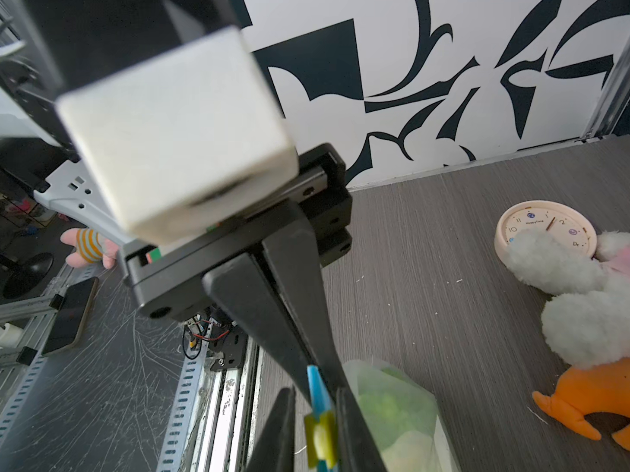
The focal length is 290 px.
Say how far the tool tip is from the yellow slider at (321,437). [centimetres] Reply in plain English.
Around 0.9 cm to the yellow slider at (321,437).
